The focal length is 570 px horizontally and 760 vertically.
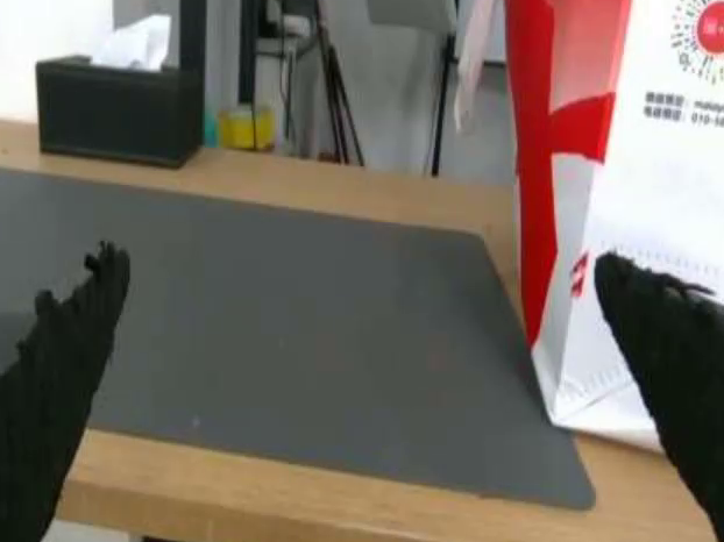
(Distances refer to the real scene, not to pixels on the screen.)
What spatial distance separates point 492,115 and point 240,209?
2604 mm

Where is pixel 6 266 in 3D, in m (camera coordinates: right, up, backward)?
(-0.306, 0.002, -0.461)

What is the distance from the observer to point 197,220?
603 millimetres

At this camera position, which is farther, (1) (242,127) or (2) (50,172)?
(1) (242,127)

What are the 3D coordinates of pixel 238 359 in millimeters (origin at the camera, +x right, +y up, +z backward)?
(-89, -48, -398)

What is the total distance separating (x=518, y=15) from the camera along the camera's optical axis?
40.8 centimetres

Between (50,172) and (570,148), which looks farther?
(50,172)

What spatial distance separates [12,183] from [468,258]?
529 millimetres

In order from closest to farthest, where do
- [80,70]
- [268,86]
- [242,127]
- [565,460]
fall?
1. [565,460]
2. [80,70]
3. [242,127]
4. [268,86]

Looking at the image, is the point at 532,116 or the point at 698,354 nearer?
the point at 698,354

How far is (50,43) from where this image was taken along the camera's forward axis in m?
0.871

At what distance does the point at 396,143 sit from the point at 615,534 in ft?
9.563

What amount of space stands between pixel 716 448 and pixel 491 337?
383 millimetres

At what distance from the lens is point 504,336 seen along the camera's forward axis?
48.0 centimetres

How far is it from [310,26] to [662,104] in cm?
239.9

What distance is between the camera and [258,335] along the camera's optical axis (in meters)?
0.428

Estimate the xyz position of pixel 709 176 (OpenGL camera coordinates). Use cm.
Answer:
(19.5, 4.0, -32.9)

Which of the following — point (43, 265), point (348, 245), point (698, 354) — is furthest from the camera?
point (348, 245)

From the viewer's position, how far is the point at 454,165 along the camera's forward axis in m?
3.114

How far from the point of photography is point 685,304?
10.4cm

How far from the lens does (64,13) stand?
2.821 feet

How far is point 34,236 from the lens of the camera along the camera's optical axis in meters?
0.515

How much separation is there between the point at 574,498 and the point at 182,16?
0.907m
